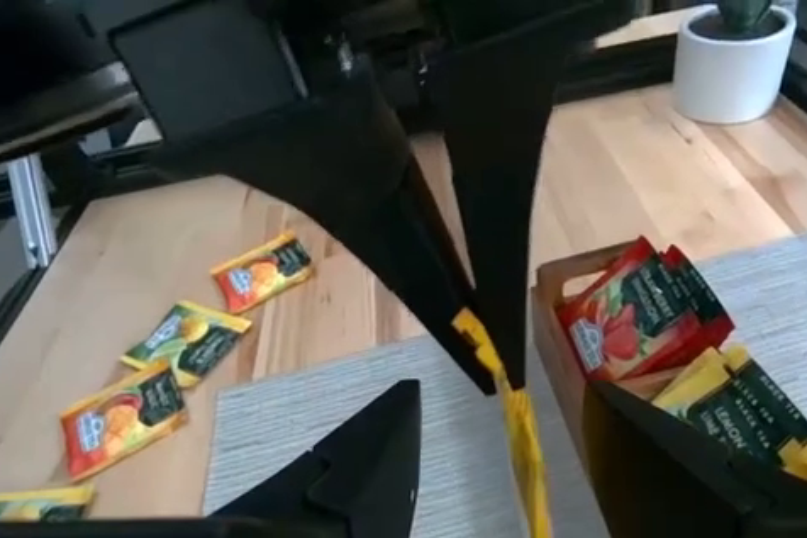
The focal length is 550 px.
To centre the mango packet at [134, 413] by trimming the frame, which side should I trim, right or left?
right
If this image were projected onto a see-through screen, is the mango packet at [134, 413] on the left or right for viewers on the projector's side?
left
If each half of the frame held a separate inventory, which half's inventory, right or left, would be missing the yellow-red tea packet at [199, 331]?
right
